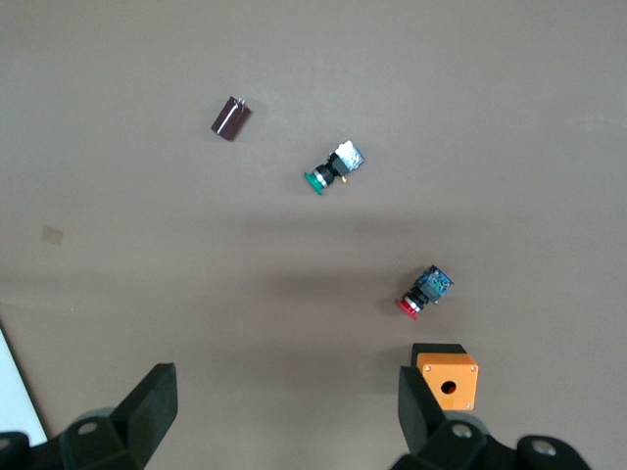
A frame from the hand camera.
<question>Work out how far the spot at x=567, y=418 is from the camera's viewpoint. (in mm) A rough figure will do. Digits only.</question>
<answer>611</answer>
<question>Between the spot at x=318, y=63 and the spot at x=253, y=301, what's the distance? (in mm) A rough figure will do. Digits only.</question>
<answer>349</answer>
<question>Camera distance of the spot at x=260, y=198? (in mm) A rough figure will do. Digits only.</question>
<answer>538</answer>
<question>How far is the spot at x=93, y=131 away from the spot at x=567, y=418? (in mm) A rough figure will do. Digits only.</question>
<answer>847</answer>
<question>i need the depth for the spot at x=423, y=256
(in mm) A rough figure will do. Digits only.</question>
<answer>555</answer>
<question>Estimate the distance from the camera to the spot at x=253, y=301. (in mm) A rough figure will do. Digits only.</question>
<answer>570</answer>
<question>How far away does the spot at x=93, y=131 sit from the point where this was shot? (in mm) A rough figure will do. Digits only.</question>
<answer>519</answer>
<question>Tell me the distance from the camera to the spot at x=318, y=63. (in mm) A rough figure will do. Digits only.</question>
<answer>500</answer>
